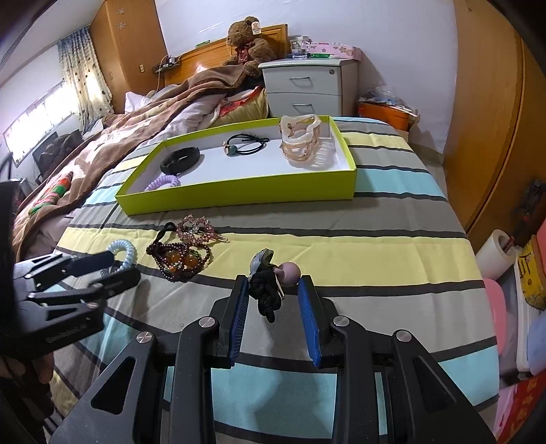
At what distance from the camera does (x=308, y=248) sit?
0.161 metres

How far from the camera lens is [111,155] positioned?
22.51 inches

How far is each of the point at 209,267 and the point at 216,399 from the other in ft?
0.332

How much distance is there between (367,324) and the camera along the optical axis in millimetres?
114

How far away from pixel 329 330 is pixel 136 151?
544mm

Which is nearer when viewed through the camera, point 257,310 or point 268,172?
point 257,310

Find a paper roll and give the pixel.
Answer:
(495, 254)

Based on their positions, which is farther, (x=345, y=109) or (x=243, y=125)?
(x=345, y=109)

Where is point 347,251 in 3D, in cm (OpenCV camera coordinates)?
(5.8, 1.7, 15.3)

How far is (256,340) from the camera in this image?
0.120m

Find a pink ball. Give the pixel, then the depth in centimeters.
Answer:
(290,274), 11.9 centimeters

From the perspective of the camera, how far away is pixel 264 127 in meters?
0.283

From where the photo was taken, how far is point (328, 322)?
7.5 centimetres

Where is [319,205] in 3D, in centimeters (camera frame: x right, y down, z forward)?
(4.4, -2.2, 19.0)

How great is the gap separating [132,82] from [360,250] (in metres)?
2.366

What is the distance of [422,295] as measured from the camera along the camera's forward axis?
0.381ft

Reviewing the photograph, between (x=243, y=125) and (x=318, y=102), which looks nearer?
(x=243, y=125)

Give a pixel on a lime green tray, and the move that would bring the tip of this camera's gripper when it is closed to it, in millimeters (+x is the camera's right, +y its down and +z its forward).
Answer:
(239, 193), offset (-31, -70, 62)

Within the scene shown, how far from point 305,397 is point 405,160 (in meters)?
0.277

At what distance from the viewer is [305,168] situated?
230mm
